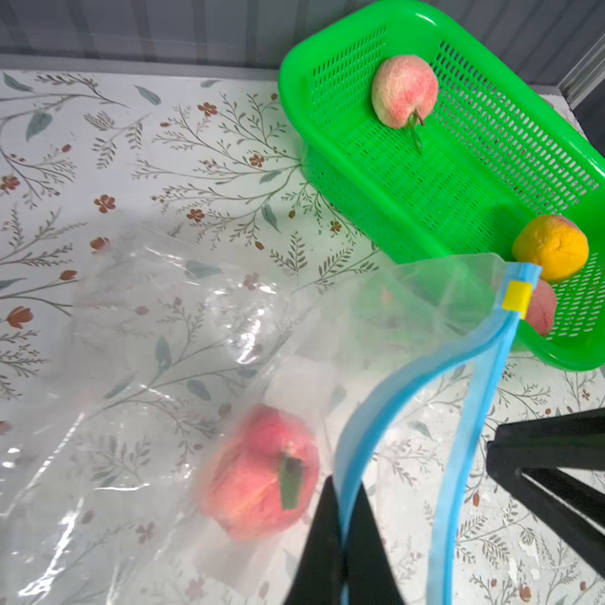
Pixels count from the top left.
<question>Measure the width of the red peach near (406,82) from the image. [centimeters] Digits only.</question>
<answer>7.4</answer>
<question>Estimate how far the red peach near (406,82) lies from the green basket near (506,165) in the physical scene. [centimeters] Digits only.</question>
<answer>16.5</answer>
